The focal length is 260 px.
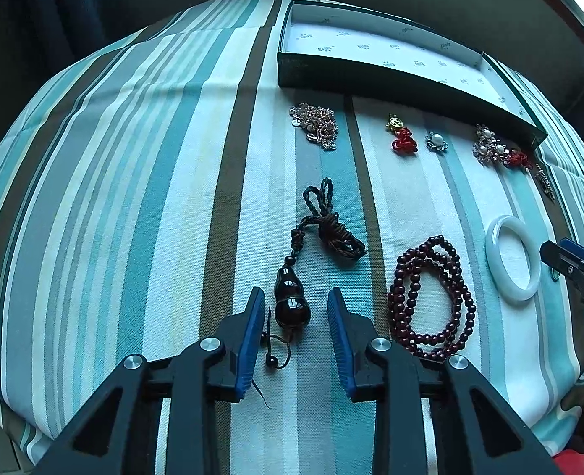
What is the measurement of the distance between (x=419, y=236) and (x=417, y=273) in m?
0.032

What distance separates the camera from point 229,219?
14.5 centimetres

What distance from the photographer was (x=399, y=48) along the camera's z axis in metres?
0.264

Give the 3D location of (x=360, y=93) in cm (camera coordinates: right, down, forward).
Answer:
(6.0, -12.7, 19.6)

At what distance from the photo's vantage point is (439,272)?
137 mm

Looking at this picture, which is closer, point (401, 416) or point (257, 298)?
point (401, 416)

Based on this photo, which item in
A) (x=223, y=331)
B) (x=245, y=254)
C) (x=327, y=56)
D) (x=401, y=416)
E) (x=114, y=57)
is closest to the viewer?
(x=401, y=416)

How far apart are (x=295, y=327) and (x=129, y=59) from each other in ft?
1.212

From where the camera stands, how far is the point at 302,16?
0.269 meters

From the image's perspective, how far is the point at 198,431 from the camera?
0.045 meters

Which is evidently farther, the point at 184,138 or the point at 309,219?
the point at 184,138

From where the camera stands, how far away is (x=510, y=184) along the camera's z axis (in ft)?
0.583

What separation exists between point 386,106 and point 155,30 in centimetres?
45.6

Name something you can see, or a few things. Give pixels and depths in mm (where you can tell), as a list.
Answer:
- striped cloth (128, 212): 142 mm
- white bangle (511, 254)
- dark gourd pendant (291, 303): 118 mm

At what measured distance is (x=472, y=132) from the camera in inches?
7.86

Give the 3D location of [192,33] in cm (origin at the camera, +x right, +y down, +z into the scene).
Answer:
(-13.8, -27.6, 25.1)

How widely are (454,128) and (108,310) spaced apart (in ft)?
1.025

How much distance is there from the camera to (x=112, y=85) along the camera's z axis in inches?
7.97
